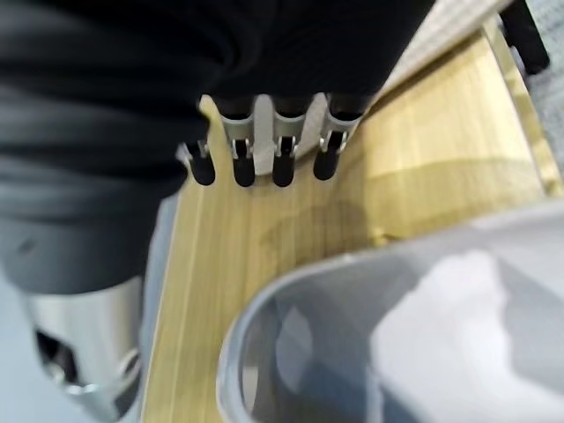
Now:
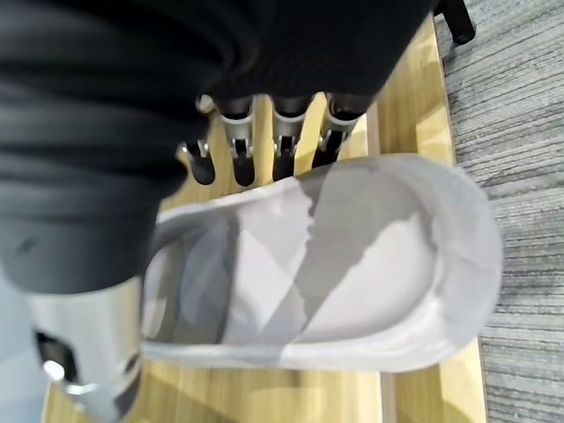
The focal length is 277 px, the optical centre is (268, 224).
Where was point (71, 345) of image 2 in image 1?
on the gripper
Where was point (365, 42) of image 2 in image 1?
on the gripper
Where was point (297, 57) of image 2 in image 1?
on the gripper
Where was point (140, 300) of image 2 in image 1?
on the gripper
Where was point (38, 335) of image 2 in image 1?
on the gripper
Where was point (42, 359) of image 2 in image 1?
on the gripper
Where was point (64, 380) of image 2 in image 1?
on the gripper
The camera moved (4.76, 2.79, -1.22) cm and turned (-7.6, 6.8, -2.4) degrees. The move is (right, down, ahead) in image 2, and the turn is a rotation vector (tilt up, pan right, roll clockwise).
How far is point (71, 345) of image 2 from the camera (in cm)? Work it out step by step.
Same point in image 1: it moves with the camera, so can't triangulate
Estimated depth ~ 5.9 cm
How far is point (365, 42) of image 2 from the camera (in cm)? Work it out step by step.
Same point in image 1: it moves with the camera, so can't triangulate
Estimated depth ~ 6.5 cm
